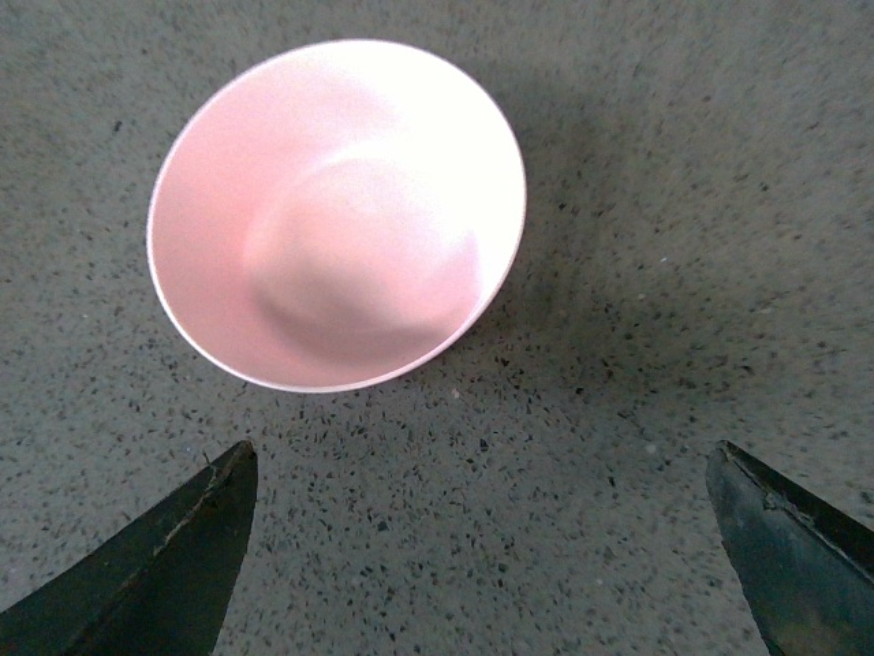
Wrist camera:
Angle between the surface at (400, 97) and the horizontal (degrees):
77
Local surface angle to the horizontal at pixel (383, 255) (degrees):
5
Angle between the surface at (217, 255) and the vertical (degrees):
23
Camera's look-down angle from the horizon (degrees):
72
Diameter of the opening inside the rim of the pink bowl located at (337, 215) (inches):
4.5
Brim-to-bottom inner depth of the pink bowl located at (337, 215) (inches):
1.6
